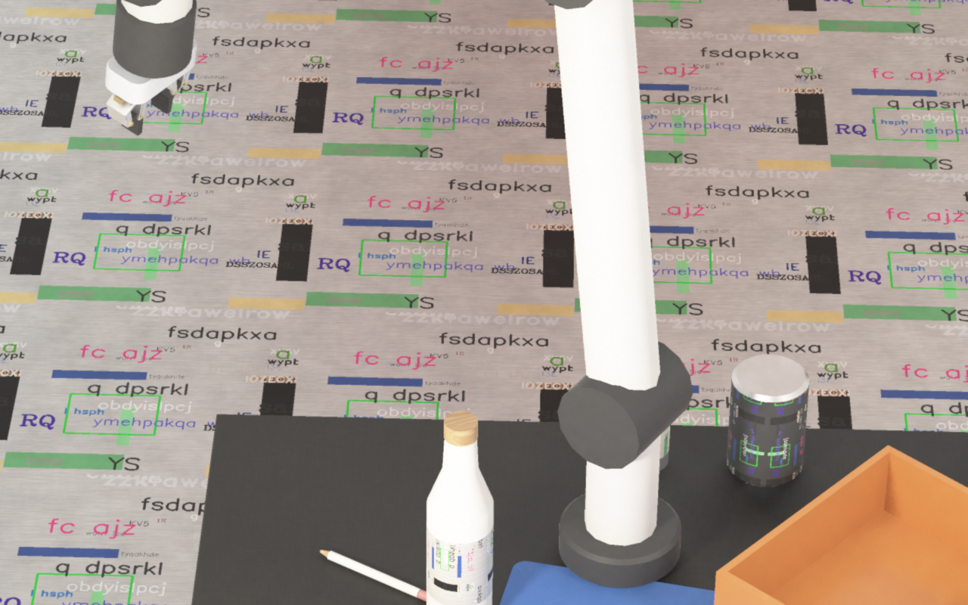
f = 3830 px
Depth of the can at [767, 420] from the viewer?
Answer: Maybe 3.63 m.
what's the real distance the pen at [375, 574] to the bottle at [460, 522]
Answer: Somewhere around 0.17 m.
Where along the depth axis is the pen at [375, 574], counting from the camera?
Answer: 3.56 m from the camera.
Find the depth of the point at [916, 597].
Answer: 3.55 m or so.
From this vantage point, how far off is the bottle at [460, 522]?
Answer: Around 3.42 m.
